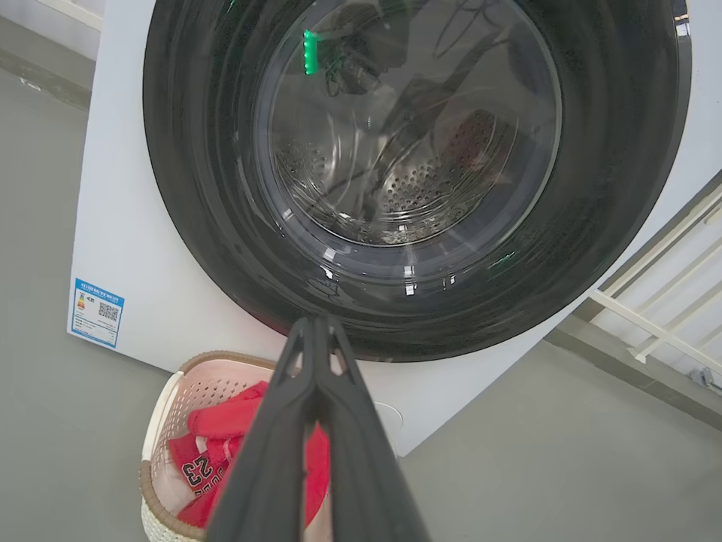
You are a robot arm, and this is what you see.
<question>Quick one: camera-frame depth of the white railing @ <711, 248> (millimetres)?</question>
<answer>The white railing @ <711, 248> sits about 1100 millimetres away.</answer>
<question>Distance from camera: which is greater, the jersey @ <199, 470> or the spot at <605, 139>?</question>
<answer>Looks like the jersey @ <199, 470>.</answer>
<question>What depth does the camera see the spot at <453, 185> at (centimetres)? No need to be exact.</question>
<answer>40 centimetres from the camera.</answer>
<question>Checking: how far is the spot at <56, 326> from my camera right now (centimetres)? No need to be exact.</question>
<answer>Close to 48 centimetres.</answer>
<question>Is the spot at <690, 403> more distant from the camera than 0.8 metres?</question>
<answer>yep</answer>
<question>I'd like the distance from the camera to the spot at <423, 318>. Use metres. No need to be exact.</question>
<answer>Its depth is about 0.42 metres.</answer>
